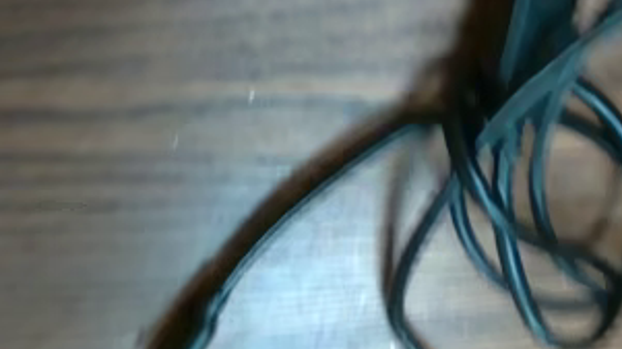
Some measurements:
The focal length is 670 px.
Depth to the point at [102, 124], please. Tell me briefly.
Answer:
The camera is 15 cm from the point at [102, 124].
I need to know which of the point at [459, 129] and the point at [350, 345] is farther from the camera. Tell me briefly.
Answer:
The point at [350, 345] is further.
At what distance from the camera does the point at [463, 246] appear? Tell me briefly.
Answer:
The camera is 17 cm from the point at [463, 246].
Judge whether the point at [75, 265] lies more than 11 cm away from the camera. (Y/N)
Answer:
Y
